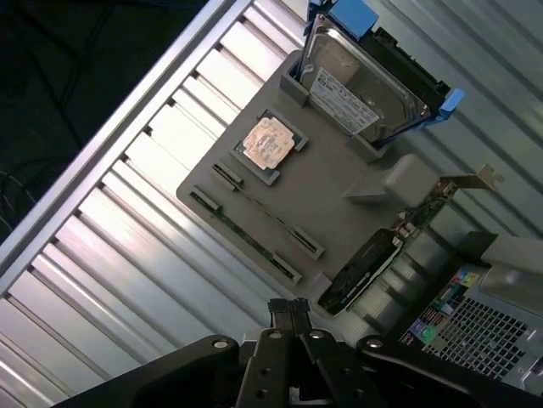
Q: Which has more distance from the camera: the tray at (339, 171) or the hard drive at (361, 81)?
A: The tray is more distant.
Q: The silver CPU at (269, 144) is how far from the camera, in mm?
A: Somewhere near 345 mm.
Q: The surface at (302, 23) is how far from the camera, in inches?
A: Depth: 14.4 in.
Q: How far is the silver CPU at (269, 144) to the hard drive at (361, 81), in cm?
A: Roughly 12.8 cm in a straight line.
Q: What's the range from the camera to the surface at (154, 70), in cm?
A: The camera is 36.3 cm from the surface at (154, 70).
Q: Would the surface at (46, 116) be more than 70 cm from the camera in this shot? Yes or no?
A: yes
